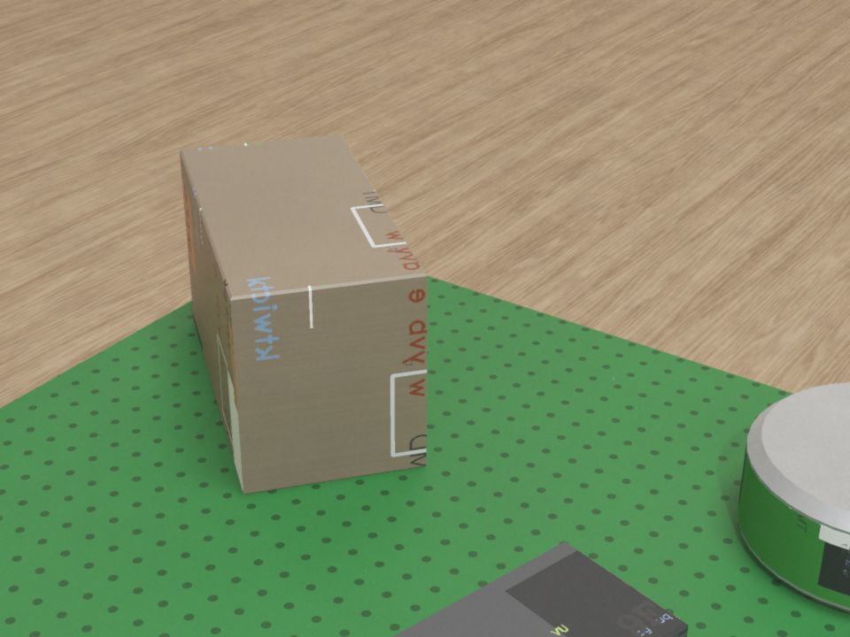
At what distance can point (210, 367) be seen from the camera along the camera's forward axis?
1.763ft

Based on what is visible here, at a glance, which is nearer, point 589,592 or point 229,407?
point 589,592

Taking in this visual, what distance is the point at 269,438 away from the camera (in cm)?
47.1

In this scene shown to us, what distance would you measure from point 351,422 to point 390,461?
22 millimetres

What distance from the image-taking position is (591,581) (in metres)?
0.378

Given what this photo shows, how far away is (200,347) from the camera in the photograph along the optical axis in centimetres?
56.5

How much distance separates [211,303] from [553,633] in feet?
0.644

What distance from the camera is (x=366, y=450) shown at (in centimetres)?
48.4

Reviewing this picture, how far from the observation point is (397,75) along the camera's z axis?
2711 millimetres

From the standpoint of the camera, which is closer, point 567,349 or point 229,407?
point 229,407

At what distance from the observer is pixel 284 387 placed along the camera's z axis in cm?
46.4

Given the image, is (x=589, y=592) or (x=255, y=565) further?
(x=255, y=565)

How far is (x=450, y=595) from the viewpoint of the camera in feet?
1.428

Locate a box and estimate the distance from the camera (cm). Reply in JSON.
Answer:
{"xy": [305, 312], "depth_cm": 45.3}

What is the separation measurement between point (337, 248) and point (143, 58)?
7.931 feet

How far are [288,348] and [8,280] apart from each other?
1613 mm

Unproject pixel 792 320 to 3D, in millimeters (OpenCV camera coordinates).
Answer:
(479, 3, 1891)

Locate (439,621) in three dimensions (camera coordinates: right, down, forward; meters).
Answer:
(0.004, 0.076, 0.364)
